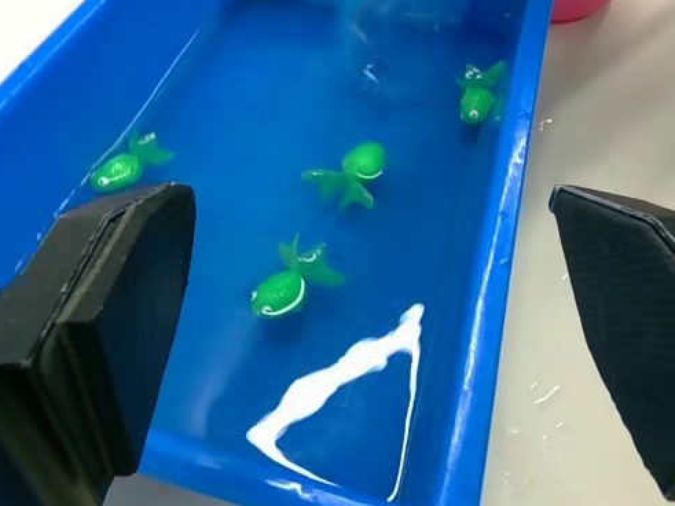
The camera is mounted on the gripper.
How far is the point at (386, 213) from me, looking through this camera? (in mm)
Answer: approximately 237 mm
Along the viewing direction, how far away is the point at (340, 300)? (in mm)
Answer: approximately 215 mm
What is the distance between the camera and the point at (233, 381)? (in mm)
Answer: approximately 201 mm
